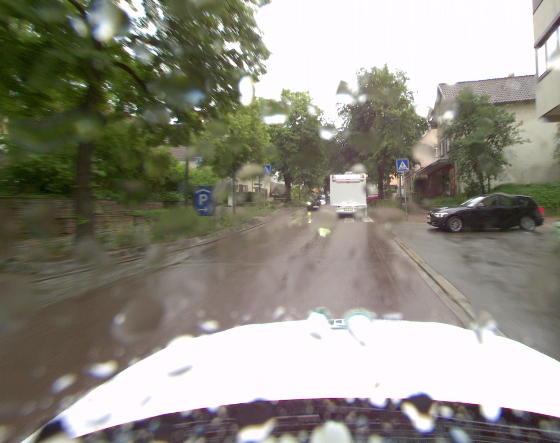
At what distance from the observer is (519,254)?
700 cm

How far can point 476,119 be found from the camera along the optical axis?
19.2 metres

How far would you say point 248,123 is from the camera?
15.9m

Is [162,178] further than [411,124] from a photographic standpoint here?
No

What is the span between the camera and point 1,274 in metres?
7.45

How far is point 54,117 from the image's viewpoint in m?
10.4

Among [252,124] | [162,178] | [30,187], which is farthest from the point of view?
[162,178]

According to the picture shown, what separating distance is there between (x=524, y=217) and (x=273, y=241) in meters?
9.15

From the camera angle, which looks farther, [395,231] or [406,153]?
[406,153]

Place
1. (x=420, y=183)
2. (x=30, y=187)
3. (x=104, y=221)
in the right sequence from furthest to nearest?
(x=420, y=183) > (x=30, y=187) > (x=104, y=221)

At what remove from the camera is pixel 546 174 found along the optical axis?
21815 millimetres

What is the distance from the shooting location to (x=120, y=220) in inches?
622

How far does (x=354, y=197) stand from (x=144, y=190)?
11.9 m

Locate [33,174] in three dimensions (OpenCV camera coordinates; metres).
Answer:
(-8.62, -1.76, 13.86)

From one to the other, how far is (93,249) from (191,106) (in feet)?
15.1

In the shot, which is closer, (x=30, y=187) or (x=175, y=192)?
(x=30, y=187)

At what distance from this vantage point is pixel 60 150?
15122mm

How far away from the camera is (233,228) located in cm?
1458

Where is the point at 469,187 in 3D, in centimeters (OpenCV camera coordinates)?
(1284, -219, 2117)

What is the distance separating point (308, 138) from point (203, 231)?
86.4 ft

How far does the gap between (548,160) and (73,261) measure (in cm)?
2779

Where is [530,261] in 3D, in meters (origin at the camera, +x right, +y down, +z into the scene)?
(5.09, 0.83, 6.29)

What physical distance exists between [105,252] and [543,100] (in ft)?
59.4
